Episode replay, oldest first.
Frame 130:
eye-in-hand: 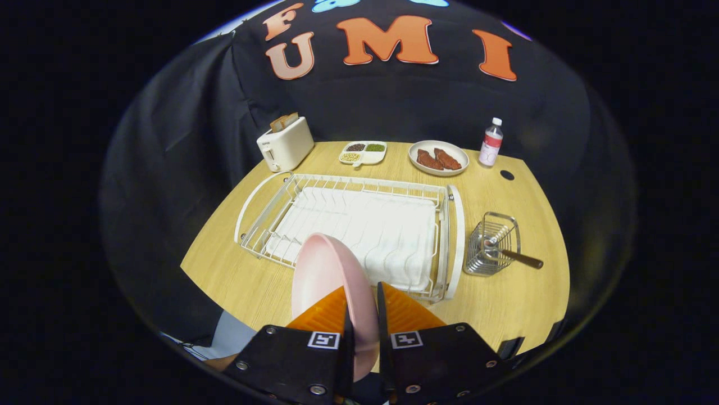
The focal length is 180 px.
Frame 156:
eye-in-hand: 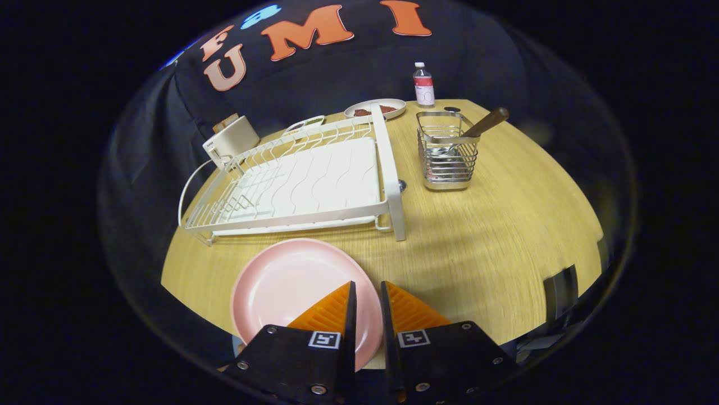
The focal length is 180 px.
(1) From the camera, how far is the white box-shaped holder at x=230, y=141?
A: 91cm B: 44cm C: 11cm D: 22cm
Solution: B
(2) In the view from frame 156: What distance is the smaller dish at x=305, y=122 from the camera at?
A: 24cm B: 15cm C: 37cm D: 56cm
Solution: D
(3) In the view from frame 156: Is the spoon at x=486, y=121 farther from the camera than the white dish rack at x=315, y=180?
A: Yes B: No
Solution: B
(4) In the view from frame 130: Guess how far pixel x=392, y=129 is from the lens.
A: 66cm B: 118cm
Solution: A
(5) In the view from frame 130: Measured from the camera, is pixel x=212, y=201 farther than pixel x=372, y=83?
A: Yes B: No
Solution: A
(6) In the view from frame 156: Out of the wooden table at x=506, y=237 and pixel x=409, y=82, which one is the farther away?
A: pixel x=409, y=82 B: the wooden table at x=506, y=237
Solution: A
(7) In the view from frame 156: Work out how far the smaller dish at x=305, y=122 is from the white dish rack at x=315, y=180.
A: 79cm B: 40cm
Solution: B
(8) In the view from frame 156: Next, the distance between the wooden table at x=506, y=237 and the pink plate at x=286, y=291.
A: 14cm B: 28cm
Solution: B
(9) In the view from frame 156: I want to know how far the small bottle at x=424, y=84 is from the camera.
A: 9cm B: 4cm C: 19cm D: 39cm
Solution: D
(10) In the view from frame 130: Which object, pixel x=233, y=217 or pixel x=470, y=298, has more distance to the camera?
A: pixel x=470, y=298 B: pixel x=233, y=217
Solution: B
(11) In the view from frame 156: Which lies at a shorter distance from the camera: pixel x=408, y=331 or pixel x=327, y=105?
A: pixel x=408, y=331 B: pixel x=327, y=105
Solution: A
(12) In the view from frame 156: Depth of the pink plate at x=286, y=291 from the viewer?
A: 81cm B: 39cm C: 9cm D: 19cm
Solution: D
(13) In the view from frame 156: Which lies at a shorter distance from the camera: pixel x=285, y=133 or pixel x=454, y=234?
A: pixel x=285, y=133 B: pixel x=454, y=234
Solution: B
